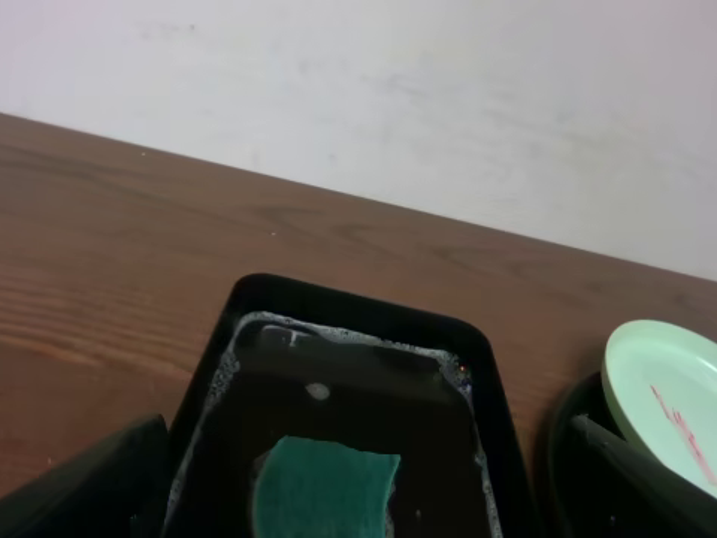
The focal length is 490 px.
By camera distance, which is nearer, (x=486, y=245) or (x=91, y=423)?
(x=91, y=423)

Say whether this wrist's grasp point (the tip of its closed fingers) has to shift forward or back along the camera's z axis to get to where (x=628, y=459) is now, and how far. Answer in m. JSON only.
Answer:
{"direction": "back", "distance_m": 0.022}

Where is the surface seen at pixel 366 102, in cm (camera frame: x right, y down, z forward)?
(0.9, -18.3, 53.4)

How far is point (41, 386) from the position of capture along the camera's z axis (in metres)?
0.270

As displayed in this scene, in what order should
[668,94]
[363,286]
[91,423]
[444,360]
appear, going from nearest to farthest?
1. [91,423]
2. [444,360]
3. [363,286]
4. [668,94]

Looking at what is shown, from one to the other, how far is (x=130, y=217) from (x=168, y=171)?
10.4 centimetres

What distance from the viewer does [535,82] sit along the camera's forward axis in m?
0.535

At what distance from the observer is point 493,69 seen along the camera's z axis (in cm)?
52.4

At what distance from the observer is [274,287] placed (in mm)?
335

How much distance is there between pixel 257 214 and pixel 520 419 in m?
0.310

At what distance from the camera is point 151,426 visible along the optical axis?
88 millimetres

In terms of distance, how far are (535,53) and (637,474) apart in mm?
541

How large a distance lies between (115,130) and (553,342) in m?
0.508

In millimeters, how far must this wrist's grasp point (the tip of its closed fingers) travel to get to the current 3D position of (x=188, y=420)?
188

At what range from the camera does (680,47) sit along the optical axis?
52.3 cm

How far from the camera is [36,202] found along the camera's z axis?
0.413 m

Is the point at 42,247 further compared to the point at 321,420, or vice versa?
the point at 42,247

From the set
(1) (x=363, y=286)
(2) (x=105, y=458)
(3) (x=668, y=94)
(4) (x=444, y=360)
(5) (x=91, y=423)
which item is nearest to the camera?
(2) (x=105, y=458)

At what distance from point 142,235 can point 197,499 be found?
25.4 cm

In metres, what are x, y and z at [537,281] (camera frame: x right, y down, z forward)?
(0.200, 0.014, 0.541)

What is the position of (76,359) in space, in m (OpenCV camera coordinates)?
(-0.169, 0.054, 0.292)

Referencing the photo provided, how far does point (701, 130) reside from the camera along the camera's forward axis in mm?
576

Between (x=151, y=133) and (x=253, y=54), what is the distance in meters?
0.146

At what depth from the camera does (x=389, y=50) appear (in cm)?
50.7

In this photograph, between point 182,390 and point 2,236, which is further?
point 2,236

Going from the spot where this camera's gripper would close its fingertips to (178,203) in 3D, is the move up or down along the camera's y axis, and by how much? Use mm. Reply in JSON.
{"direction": "up", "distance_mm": 97}

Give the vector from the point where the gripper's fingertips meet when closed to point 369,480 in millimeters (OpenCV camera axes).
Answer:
(6, 82, 170)
